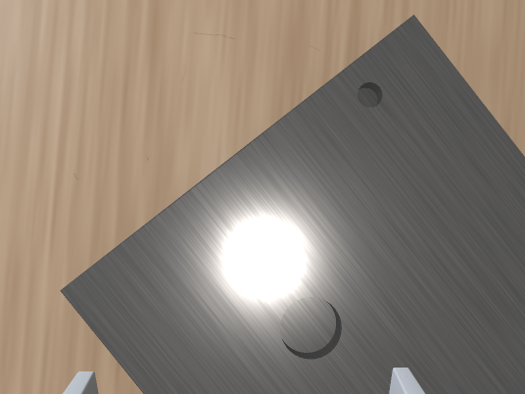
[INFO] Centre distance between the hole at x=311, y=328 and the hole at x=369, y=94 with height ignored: 3.4 in
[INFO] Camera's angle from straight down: 7 deg
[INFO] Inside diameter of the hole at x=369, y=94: 0.4 in
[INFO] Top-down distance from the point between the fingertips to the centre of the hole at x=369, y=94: 4.1 in
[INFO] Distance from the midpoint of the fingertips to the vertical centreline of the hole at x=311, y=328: 1.0 in
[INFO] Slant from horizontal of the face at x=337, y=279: 0 deg
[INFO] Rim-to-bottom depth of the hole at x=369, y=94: 0.2 in
